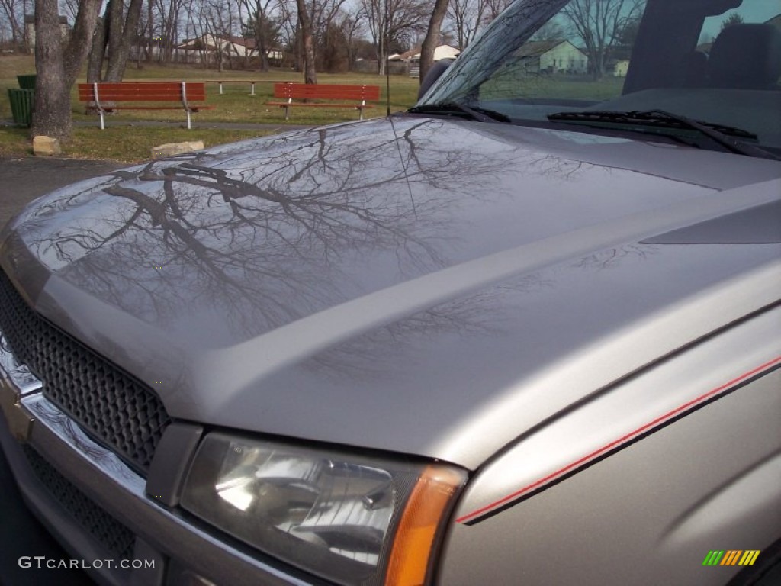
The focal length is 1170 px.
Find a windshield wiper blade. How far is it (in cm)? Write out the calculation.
Position in the image: (461, 111)
Endpoints: (407, 110), (509, 117)
Size in pixels = √((509 − 407)² + (117 − 110)²) = 102 px
Physical size ≈ 42.3 cm
Distance from the camera = focal length × physical size / size in pixels = 1170 × 42.3 / 102 = 485.2 cm
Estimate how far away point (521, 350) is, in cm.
356.1
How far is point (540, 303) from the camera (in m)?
3.659
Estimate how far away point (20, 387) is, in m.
3.934
